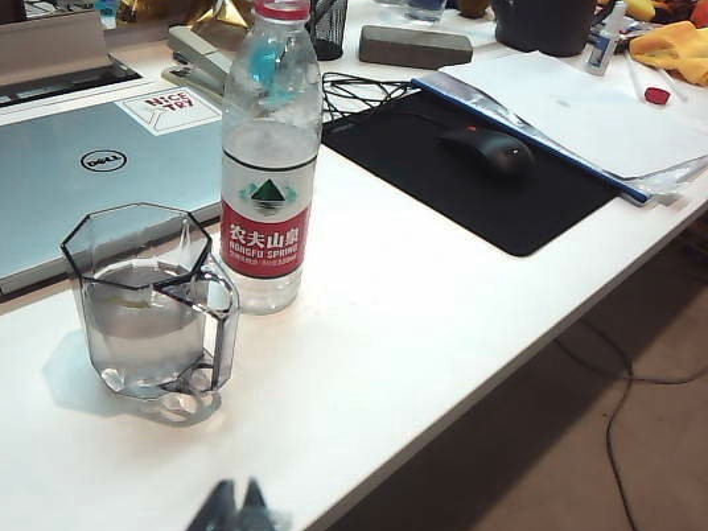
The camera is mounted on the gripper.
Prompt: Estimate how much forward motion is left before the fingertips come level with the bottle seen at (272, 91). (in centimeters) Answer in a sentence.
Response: I'd say 28.1 centimetres.

